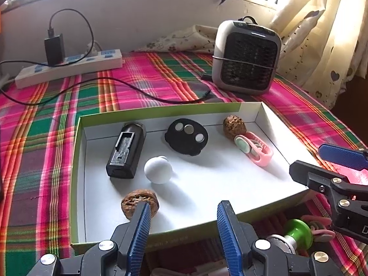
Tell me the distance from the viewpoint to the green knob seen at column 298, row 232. 13.9 cm
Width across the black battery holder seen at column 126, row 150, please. 2.7 cm
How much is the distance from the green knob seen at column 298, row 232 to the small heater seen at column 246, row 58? 28.5 cm
